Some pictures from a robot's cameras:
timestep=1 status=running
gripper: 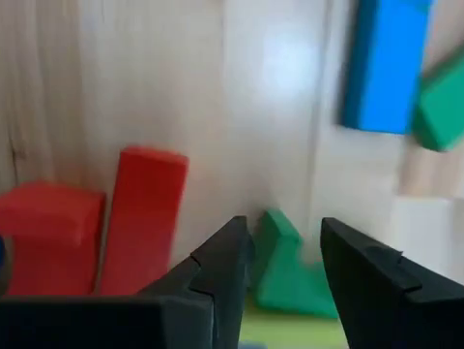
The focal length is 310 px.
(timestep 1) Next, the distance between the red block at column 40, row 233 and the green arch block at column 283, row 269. Estimated: 85 millimeters.
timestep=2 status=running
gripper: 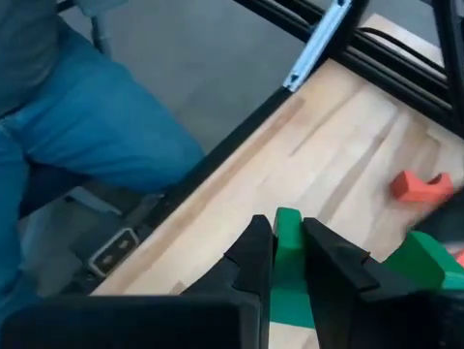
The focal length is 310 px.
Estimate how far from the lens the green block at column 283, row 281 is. Depth: 94 millimeters.
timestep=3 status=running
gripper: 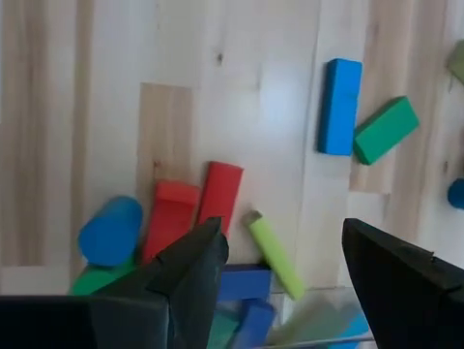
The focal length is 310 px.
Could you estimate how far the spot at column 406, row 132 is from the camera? Estimated at 254 millimeters.
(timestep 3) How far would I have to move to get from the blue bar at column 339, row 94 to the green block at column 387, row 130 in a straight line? Around 53 millimeters, point to point.
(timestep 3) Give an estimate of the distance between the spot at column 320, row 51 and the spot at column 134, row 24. Best guess: 142 millimeters.
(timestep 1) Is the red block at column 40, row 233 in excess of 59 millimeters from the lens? Yes
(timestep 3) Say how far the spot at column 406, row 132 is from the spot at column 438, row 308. Looks like 234 millimeters.
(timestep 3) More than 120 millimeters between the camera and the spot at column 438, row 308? No
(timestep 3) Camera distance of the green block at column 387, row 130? Depth: 251 millimeters.
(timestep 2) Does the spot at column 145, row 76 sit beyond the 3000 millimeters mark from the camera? No
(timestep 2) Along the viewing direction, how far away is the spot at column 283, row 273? Its depth is about 93 millimeters.
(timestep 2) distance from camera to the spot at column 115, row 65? Looks like 698 millimeters.
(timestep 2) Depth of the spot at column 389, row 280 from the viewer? Somewhere near 60 millimeters.
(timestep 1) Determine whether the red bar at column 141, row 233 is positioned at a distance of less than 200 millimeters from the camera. Yes
